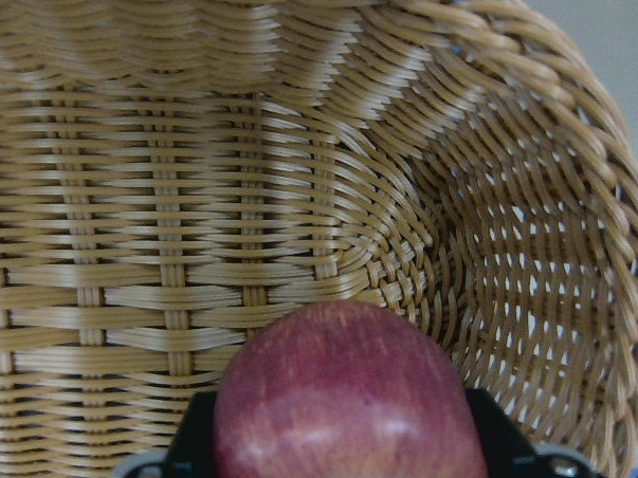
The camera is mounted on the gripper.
What vertical correction in the tool frame aligns the tool tip with the red apple located at x=347, y=403? Up: 2.2 cm
How far must the jaws travel forward to reach the level of the wicker basket located at x=174, y=190? 3.0 cm
State the up/down offset of the wicker basket located at x=174, y=190 from the gripper's pointing line in the tool frame. Up: 7.0 cm
In which direction and by how much should the end effector translate sideways to align with the wicker basket located at x=174, y=190? Left: 5.9 cm
